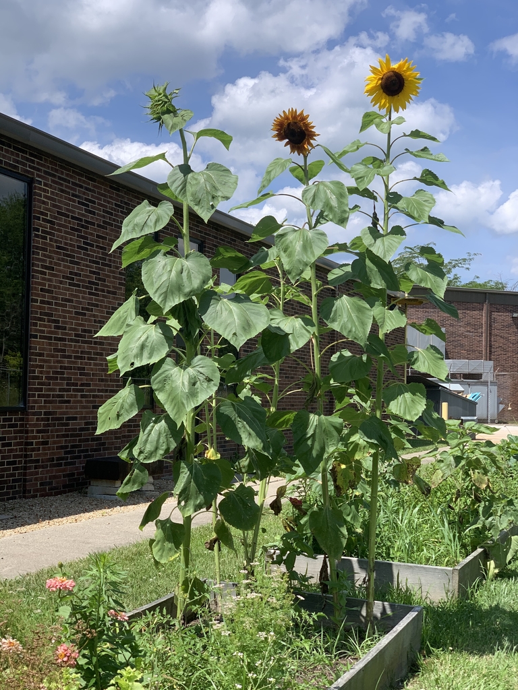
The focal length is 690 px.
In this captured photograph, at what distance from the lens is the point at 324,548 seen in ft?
10.0

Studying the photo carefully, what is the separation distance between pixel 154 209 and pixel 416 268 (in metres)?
1.21

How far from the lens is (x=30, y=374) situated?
27.5 ft

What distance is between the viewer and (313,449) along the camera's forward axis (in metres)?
2.86

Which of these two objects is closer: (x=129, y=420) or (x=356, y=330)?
(x=356, y=330)

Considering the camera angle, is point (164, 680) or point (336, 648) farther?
point (336, 648)

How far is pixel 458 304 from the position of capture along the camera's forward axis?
4031 centimetres

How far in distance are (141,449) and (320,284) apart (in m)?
1.16

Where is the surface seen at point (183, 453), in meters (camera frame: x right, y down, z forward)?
(-0.31, 0.45, 2.86)

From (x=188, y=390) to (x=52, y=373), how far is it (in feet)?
22.0

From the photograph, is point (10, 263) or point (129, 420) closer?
point (10, 263)

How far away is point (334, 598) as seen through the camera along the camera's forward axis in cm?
329

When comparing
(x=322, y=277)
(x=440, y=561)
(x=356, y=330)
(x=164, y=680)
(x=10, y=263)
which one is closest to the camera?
(x=164, y=680)

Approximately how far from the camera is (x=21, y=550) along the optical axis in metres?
5.82

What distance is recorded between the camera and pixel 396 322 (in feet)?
10.1

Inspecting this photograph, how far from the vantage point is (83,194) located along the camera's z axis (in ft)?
30.5

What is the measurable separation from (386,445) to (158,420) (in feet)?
3.26

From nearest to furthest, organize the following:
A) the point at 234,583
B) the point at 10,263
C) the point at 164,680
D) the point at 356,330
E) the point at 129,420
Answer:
the point at 164,680
the point at 356,330
the point at 234,583
the point at 10,263
the point at 129,420

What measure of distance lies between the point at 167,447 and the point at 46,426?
21.3ft

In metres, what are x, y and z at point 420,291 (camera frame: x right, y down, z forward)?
(9.05, -3.00, 38.72)

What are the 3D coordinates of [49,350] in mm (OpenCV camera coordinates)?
(-2628, 72, 8672)

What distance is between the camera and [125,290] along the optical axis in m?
10.0

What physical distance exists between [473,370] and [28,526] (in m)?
34.8
